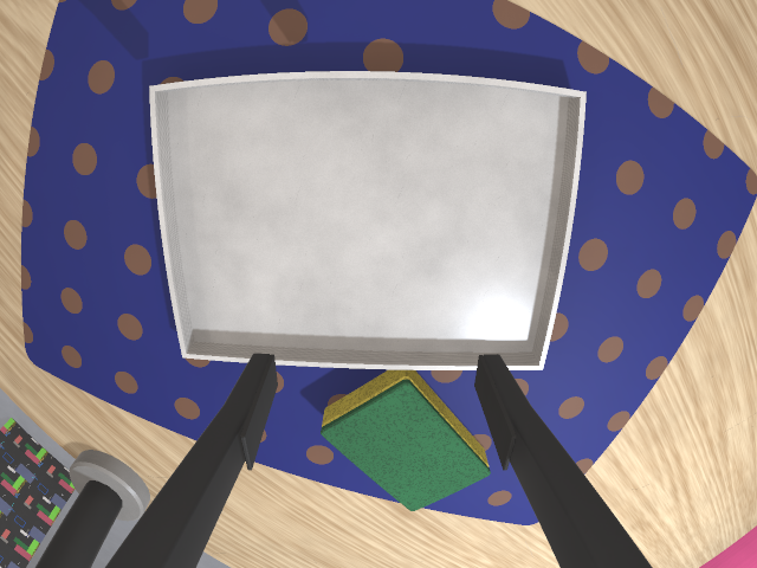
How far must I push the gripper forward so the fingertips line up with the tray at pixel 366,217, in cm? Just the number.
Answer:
12.8
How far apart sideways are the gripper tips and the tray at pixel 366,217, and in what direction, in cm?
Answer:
0.4 to the left
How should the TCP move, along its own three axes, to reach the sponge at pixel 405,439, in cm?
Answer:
2.4 to the right, 12.6 down and 10.5 forward
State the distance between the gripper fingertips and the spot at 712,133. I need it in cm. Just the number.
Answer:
28.2
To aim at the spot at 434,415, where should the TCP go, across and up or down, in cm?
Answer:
4.2 to the right and 10.4 down
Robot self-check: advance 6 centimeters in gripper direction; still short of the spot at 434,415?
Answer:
Yes
